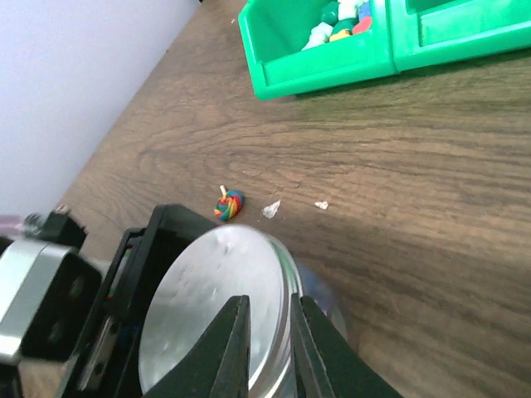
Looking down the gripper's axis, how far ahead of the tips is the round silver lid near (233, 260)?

About 4.4 cm along the axis.

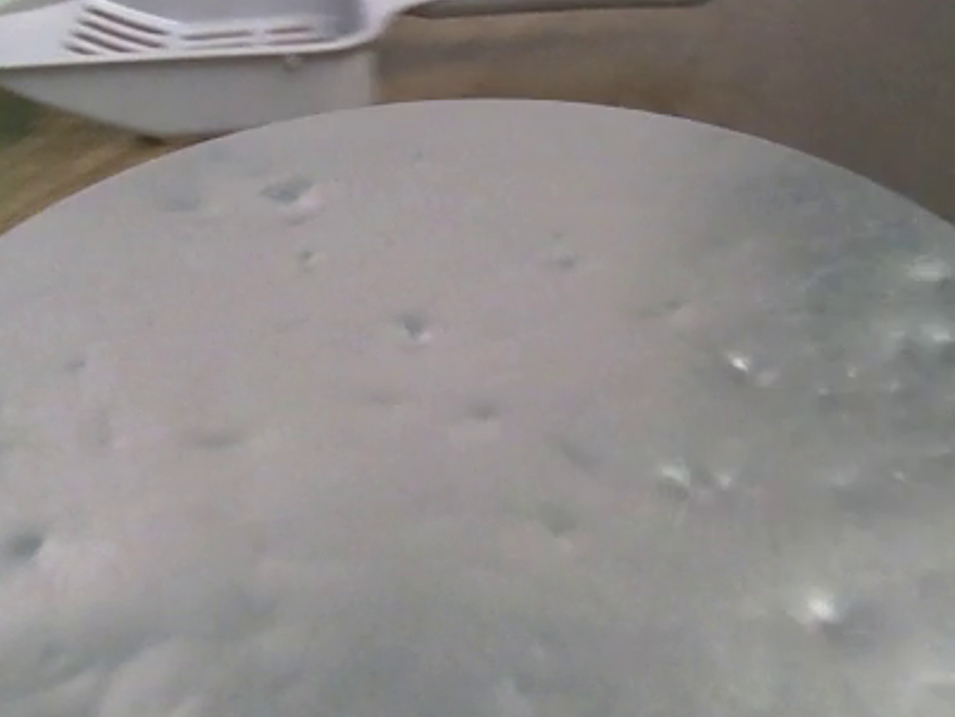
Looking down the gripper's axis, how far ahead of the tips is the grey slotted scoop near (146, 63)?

About 16.0 cm along the axis.

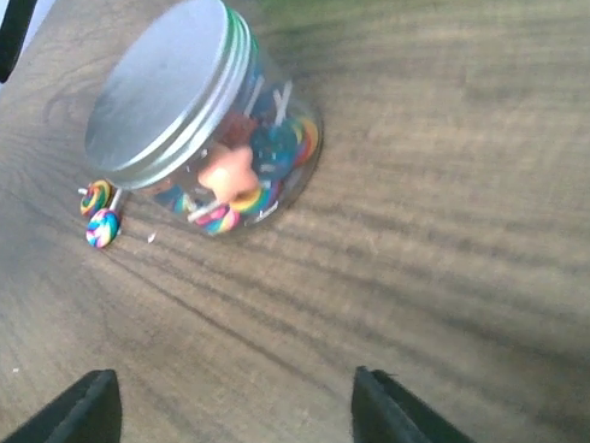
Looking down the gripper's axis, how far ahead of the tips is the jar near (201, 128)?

About 8.8 cm along the axis.

